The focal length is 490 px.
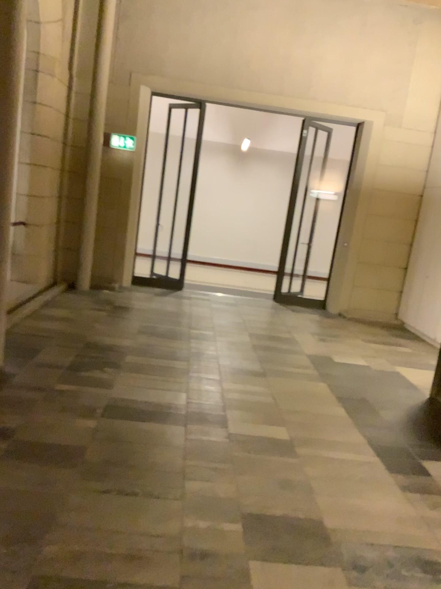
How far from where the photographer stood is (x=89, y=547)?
2184 millimetres

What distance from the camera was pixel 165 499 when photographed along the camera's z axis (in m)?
2.60

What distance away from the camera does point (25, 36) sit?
3.72 metres

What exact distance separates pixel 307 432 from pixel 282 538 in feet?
4.15

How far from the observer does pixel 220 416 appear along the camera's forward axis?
12.1 feet

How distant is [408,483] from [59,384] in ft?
8.53

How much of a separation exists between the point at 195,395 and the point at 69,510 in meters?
1.70

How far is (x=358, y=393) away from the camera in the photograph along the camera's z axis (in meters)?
4.60

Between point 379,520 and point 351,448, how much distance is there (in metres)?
0.81

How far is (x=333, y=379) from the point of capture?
4.86 m

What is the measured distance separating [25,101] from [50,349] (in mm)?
2137

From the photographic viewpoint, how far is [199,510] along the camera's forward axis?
8.38ft

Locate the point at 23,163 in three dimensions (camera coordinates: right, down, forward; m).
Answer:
(-1.59, -1.01, 3.99)

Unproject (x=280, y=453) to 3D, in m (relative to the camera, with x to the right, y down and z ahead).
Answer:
(0.40, 1.10, 3.28)

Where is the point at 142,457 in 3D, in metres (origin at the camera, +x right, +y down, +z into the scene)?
(-0.46, 1.02, 2.96)

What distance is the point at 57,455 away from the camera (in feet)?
9.35

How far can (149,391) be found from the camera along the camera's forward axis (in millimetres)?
3955
